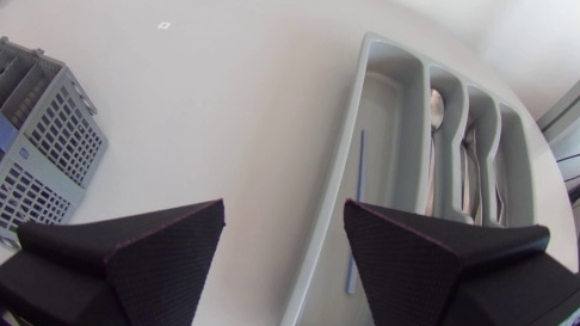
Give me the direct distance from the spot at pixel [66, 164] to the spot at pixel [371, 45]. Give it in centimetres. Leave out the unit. 35.8
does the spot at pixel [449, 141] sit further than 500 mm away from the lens No.
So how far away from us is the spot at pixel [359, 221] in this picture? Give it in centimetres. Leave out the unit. 9.7
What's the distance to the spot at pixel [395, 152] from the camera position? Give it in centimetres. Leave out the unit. 29.5
